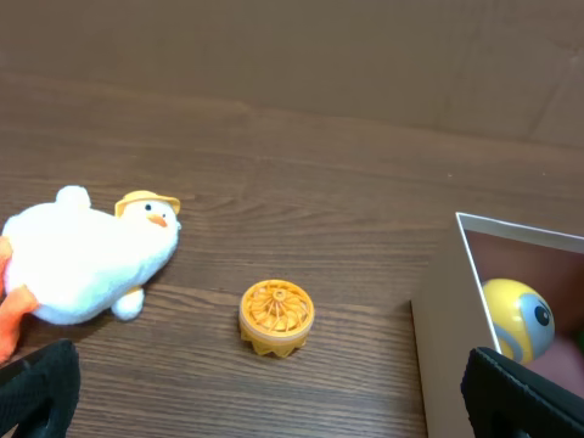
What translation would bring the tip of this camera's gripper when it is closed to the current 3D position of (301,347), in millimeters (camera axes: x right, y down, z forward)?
(12, 56, 184)

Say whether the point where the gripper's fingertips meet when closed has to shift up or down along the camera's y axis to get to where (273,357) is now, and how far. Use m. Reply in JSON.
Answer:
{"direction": "down", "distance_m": 0.060}

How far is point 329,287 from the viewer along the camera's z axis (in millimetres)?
327

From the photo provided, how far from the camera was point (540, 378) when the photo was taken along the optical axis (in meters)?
0.077

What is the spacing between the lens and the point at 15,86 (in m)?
0.529

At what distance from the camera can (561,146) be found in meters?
0.628

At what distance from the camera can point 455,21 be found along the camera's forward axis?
1.703 ft

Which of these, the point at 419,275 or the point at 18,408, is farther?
the point at 419,275

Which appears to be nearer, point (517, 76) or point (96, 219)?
point (96, 219)

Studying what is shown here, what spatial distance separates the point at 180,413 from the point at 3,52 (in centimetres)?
59.4

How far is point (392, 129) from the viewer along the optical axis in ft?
1.945

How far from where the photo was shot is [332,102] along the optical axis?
590mm

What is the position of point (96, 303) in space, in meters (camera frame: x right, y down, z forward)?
(-0.123, 0.053, 0.242)

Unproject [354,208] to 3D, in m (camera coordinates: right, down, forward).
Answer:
(0.066, -0.011, 0.421)

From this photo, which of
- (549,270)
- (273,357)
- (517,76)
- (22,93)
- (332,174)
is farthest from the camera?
(517,76)

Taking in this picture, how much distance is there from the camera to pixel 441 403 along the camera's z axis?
23.3cm

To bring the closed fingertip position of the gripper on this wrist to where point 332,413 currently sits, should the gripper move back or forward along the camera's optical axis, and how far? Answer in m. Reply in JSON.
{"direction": "forward", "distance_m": 0.150}

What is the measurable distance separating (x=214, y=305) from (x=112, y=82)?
1.446ft

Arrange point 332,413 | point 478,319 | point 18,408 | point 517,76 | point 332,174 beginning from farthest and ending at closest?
point 517,76
point 332,174
point 332,413
point 478,319
point 18,408

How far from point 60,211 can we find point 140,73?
0.388 meters

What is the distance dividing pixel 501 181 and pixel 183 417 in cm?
46.9

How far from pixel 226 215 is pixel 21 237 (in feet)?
0.602

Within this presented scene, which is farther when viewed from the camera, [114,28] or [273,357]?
[114,28]

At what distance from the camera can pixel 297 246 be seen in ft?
1.183

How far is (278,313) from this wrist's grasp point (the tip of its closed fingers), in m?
0.177

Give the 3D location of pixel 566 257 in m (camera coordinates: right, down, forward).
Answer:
(0.190, 0.027, 0.281)

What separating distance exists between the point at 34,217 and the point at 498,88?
594 millimetres
